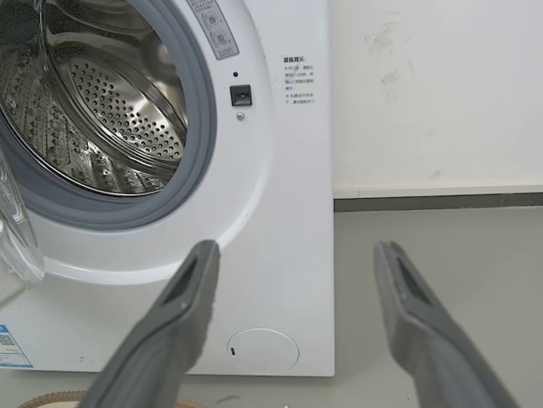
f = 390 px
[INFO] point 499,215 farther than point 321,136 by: 61.2 centimetres
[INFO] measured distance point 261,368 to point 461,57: 81.0 centimetres
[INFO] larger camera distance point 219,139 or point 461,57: point 461,57
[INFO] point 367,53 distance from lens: 93.3 centimetres
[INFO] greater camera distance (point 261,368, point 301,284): point 261,368
